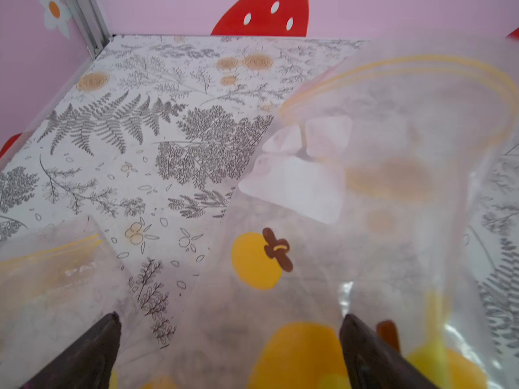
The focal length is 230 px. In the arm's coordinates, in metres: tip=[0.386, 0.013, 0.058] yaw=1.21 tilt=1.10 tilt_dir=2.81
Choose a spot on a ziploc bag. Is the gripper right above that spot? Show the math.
Ziploc bag: at (10, 301)
Going straight down, the gripper lands at: (237, 336)
Gap right in the image ≈ -0.152 m
Gap up in the image ≈ 0.021 m
Image right, in the arm's axes = (cos(yaw), sin(yaw)) = (cos(1.21), sin(1.21)) = (0.353, 0.936)
Image up, in the arm's axes = (-sin(yaw), cos(yaw)) = (-0.936, 0.353)
Move = gap right * image right + gap up * image up = -0.152 * (0.353, 0.936) + 0.021 * (-0.936, 0.353) = (-0.073, -0.135) m
Target = tip + move = (0.386, 0.013) + (-0.073, -0.135) = (0.313, -0.122) m
Distance to move = sqrt((-0.073)^2 + (-0.135)^2) = 0.153 m
Lined up (within 0.02 m)? 0.153 >= 0.02, so no
